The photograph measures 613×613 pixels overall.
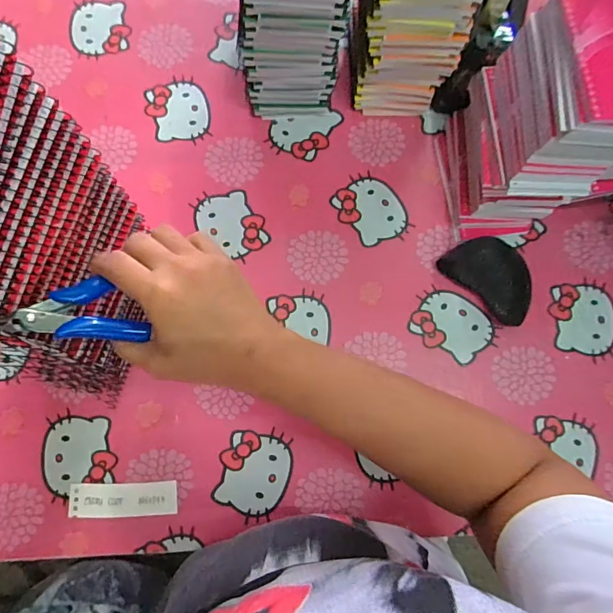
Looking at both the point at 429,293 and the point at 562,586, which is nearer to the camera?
the point at 562,586

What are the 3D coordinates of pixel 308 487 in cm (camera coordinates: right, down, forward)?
(0.1, 18.6, 43.7)

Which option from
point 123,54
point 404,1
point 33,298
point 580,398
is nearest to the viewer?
point 33,298

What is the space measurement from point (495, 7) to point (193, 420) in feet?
1.767

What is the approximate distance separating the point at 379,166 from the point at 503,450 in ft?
1.156

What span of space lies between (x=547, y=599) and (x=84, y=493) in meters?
0.400

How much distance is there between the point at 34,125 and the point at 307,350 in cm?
20.1

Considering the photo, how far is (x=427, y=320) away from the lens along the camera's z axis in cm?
48.4

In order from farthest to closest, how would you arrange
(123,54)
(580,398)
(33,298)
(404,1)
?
(123,54) > (580,398) > (404,1) > (33,298)

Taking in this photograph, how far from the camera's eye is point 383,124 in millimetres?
537

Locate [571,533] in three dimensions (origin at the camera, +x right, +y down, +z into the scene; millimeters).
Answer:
(144, 124, 239)

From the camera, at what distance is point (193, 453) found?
0.435 meters

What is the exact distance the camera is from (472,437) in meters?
0.300

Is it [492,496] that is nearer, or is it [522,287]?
[492,496]

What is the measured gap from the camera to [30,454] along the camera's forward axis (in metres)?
0.421

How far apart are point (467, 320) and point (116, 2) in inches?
23.02

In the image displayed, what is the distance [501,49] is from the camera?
458mm

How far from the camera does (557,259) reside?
511 millimetres

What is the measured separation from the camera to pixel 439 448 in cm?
30.0

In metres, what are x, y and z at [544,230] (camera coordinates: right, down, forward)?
(0.272, -0.087, 0.517)

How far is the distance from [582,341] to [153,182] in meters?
0.514

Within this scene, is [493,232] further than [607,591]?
Yes

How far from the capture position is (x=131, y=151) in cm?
50.6
